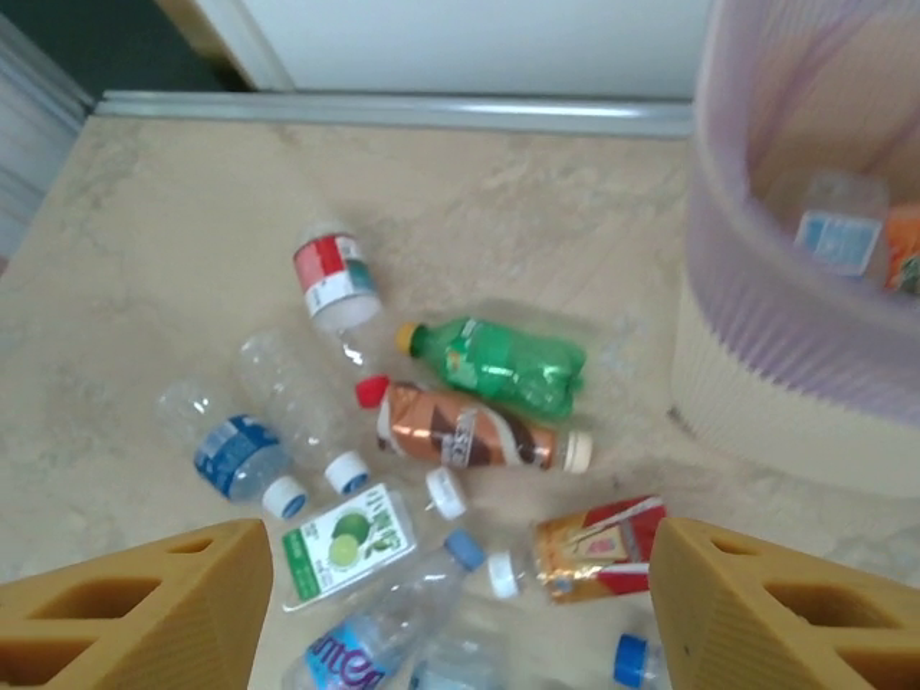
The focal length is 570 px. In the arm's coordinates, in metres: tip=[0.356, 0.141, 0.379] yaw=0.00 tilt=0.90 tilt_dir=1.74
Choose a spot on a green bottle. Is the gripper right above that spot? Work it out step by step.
Green bottle: at (503, 362)
Going straight down, the gripper lands at: (564, 577)
Error right in the picture ≈ -0.036 m
Error up in the picture ≈ 0.153 m
Picture right, in the arm's axes = (cos(yaw), sin(yaw)) = (cos(0.00), sin(0.00)) = (1.000, 0.000)
Picture up, in the arm's axes = (-sin(yaw), cos(yaw)) = (0.000, 1.000)
Move = error right × picture right + error up × picture up = -0.036 × (1.000, 0.000) + 0.153 × (0.000, 1.000) = (-0.036, 0.153) m
New position = tip + move = (0.356, 0.141) + (-0.036, 0.153) = (0.320, 0.294) m
Distance to move = √((-0.036)² + 0.153²) = 0.157 m
Lined up (within 0.02 m)? 0.157 ≥ 0.02, so no
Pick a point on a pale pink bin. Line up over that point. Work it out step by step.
Pale pink bin: at (805, 309)
Going straight down, the gripper lands at: (564, 577)
Error right in the picture ≈ 0.089 m
Error up in the picture ≈ 0.071 m
Picture right, in the arm's axes = (cos(yaw), sin(yaw)) = (cos(0.00), sin(0.00)) = (1.000, 0.000)
Picture up, in the arm's axes = (-sin(yaw), cos(yaw)) = (0.000, 1.000)
Move = error right × picture right + error up × picture up = 0.089 × (1.000, 0.000) + 0.071 × (0.000, 1.000) = (0.089, 0.071) m
New position = tip + move = (0.356, 0.141) + (0.089, 0.071) = (0.445, 0.212) m
Distance to move = √(0.089² + 0.071²) = 0.114 m
Lined up before the move (within 0.02 m)? 0.114 ≥ 0.02, so no
